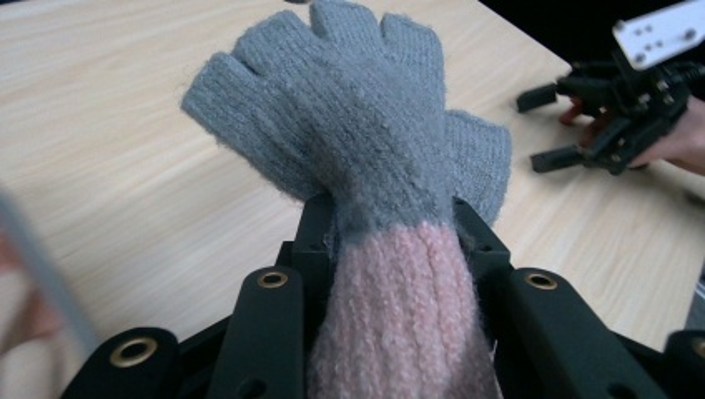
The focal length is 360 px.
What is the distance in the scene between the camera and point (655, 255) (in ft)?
1.101

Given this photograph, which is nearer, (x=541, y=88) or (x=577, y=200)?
(x=577, y=200)

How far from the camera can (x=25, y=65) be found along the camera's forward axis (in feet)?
0.935

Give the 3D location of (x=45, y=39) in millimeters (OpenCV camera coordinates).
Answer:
(-260, -136, 303)

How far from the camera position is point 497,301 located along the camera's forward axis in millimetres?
77

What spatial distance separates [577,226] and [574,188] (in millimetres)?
47

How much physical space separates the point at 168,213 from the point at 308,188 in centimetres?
18.2

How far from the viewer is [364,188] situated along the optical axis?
8.9cm

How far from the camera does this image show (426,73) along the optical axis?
0.135m

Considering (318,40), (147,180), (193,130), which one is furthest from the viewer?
(193,130)

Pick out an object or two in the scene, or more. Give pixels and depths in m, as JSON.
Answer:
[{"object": "glove", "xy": [358, 140], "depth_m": 0.093}]

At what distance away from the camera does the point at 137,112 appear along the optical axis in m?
0.286

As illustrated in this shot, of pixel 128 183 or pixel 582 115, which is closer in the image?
pixel 128 183

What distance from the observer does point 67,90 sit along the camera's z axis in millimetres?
282

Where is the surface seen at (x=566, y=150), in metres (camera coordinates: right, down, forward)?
(0.197, -0.046, 0.331)

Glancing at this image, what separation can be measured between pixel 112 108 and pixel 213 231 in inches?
5.39

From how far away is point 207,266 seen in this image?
0.774 feet

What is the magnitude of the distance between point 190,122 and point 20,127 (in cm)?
11.2
